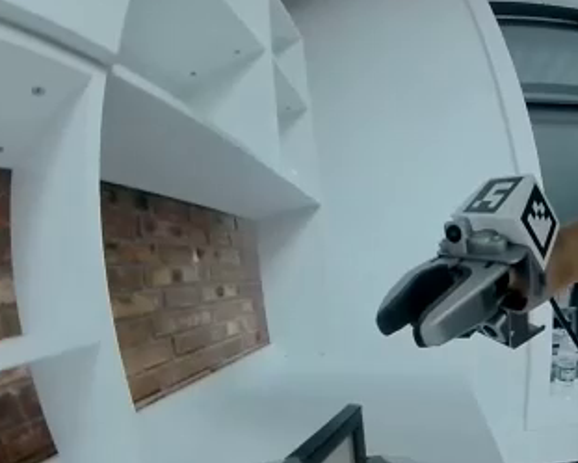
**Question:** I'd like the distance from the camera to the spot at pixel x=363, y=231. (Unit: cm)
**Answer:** 104.9 cm

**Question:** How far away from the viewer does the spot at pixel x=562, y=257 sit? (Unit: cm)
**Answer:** 20.7 cm

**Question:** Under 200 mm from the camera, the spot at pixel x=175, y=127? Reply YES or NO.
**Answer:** NO

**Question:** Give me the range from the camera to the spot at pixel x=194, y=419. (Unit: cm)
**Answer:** 50.3 cm

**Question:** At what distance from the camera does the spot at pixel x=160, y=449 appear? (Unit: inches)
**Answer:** 15.7 in

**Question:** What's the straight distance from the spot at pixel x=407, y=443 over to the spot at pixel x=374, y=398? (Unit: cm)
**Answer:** 19.0 cm

